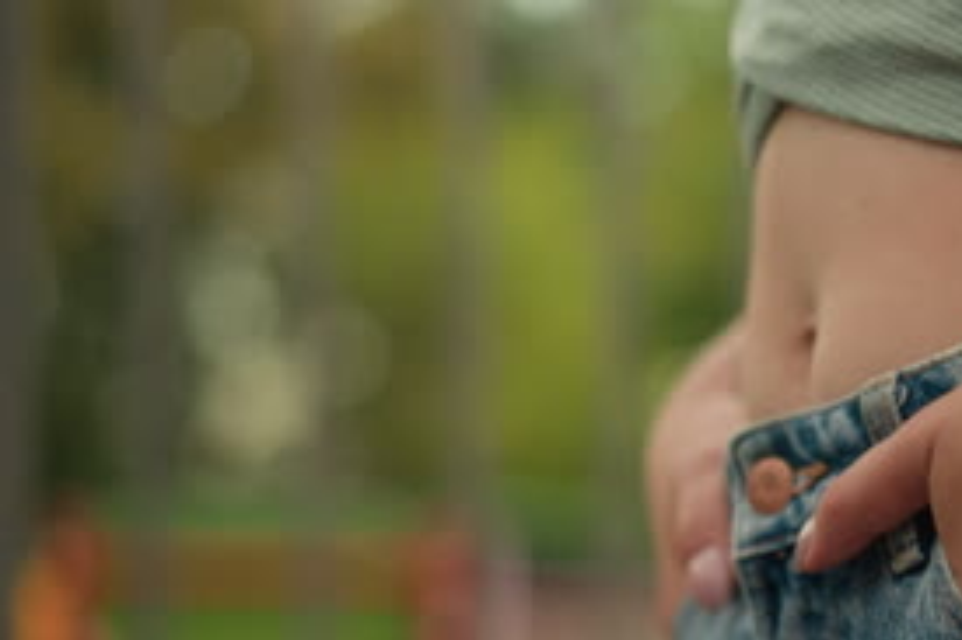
What is the longest measurement of the belt loop at x=883, y=428 (inches)?
2.2
From the camera, how far is the belt loop at x=883, y=428 (inches)?
40.7
